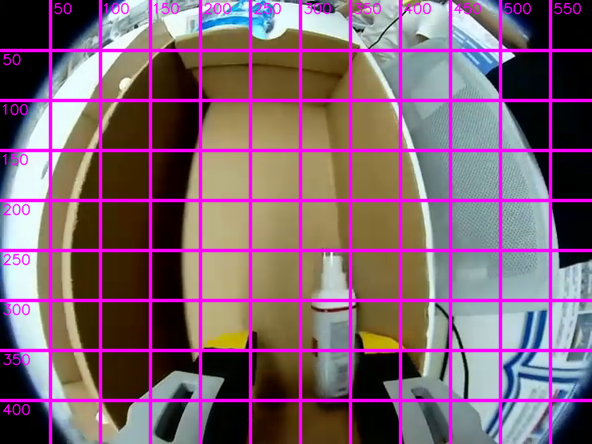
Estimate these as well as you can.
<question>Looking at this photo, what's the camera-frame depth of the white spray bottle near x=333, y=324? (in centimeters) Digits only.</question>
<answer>11.4</answer>
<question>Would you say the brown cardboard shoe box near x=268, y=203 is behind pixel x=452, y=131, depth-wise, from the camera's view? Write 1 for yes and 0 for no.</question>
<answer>0</answer>
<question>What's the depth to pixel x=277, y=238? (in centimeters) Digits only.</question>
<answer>14.8</answer>
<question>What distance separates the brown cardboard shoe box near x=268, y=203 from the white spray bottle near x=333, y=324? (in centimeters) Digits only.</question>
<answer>9.9</answer>
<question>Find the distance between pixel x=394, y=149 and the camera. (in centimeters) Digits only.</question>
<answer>9.2</answer>
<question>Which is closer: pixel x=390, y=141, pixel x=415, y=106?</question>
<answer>pixel x=390, y=141</answer>
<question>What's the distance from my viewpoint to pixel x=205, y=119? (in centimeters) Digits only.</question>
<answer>14.3</answer>
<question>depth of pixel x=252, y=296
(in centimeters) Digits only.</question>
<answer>13.7</answer>
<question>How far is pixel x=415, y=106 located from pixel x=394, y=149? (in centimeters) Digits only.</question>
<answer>31.4</answer>
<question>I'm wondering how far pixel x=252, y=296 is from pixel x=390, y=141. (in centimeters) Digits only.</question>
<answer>13.7</answer>
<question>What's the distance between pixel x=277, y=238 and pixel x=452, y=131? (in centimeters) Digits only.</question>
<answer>33.3</answer>
